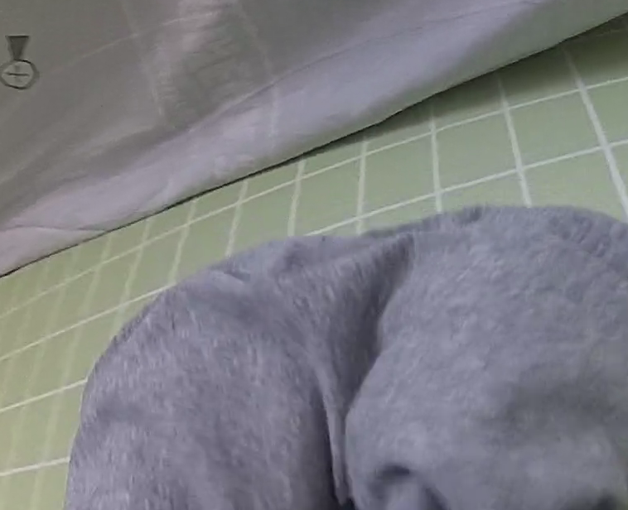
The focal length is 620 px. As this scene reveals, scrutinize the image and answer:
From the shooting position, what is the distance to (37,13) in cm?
32.2

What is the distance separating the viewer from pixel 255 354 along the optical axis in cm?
13.6

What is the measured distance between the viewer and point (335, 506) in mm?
117

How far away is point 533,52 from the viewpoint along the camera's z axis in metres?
0.29

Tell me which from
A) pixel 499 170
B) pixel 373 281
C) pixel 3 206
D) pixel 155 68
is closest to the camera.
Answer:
pixel 373 281

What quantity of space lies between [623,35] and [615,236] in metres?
0.21

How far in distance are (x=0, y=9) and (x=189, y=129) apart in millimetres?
147

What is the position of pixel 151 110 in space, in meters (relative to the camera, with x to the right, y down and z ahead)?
(-0.103, -0.091, 0.367)

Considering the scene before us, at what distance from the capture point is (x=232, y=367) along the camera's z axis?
0.449 feet

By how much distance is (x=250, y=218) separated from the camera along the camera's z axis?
0.32 metres

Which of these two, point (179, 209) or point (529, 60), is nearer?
point (529, 60)

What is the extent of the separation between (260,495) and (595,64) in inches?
10.05

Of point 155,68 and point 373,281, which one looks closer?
point 373,281

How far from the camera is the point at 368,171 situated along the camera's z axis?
297mm

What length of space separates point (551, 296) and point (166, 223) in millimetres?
300

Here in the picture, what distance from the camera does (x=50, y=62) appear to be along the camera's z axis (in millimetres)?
350

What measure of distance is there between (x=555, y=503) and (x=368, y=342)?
5.6cm

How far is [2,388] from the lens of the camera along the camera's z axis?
1.203 ft

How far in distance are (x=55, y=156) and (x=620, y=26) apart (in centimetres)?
36.3

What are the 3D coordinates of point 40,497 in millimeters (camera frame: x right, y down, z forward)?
(-146, 115, 276)

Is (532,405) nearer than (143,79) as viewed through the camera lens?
Yes

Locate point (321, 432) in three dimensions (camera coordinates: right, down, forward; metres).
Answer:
(0.001, 0.036, 0.123)

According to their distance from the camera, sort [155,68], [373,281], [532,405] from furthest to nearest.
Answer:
[155,68]
[373,281]
[532,405]
